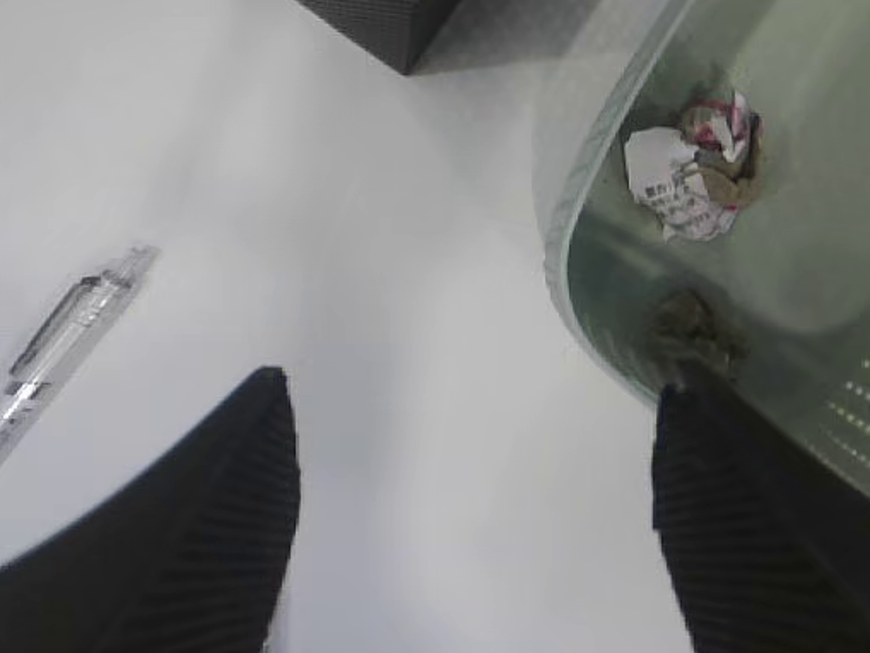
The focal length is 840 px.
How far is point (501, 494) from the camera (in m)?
0.31
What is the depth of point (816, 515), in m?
0.08
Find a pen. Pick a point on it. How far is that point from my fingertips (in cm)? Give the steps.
Where the fingertips would meet: pixel (472, 387), depth ~ 12.1 cm
Pen: pixel (91, 305), depth ~ 29.1 cm
Forward = object depth - fingertip depth = 29.1 - 12.1 = 17.0 cm
Right of the fingertips ~ -13.3 cm
Down from the fingertips ~ 0.7 cm
Distance = sqrt(forward**2 + right**2 + down**2) = sqrt(17.0**2 + (-13.3)**2 + 0.7**2) = 21.6 cm
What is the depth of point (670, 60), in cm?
31.8
